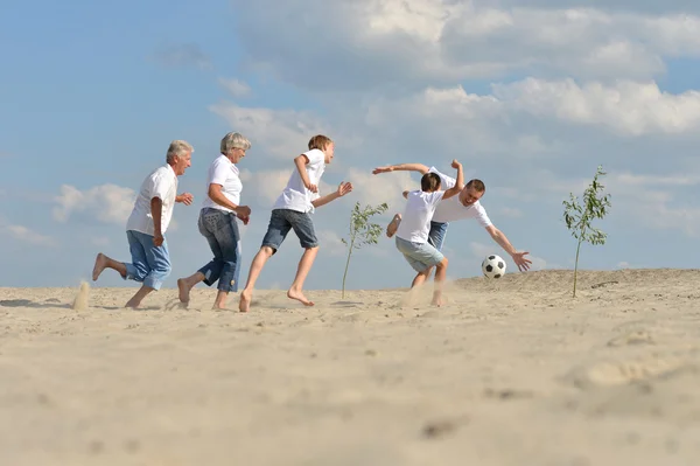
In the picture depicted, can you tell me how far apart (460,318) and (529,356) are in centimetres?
240

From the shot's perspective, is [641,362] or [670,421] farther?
[641,362]

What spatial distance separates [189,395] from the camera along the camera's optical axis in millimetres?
4035

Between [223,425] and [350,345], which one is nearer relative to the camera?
[223,425]

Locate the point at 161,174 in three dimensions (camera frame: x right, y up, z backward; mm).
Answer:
(-2147, 665, -9086)

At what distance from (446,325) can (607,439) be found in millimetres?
3367

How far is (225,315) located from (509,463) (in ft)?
17.9

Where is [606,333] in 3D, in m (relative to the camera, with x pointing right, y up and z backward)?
(1.77, -0.69, -5.51)

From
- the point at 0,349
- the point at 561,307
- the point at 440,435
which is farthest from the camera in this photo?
the point at 561,307

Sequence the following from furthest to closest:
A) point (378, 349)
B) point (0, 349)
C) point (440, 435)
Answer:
point (0, 349) > point (378, 349) > point (440, 435)

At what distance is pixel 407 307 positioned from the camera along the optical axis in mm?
9000

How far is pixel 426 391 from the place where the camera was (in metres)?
3.79

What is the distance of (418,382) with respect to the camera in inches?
157

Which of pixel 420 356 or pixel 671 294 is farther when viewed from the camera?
pixel 671 294

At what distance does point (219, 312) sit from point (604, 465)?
620 cm

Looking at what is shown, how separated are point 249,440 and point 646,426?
1574 millimetres

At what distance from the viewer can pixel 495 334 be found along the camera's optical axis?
5.59 metres

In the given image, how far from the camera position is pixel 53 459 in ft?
10.5

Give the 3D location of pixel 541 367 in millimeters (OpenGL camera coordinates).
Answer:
(1024, -716, -4254)

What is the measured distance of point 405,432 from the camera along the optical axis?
10.5ft

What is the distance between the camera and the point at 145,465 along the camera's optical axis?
304 cm

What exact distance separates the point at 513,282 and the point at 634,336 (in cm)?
1652

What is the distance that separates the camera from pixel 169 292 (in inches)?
633
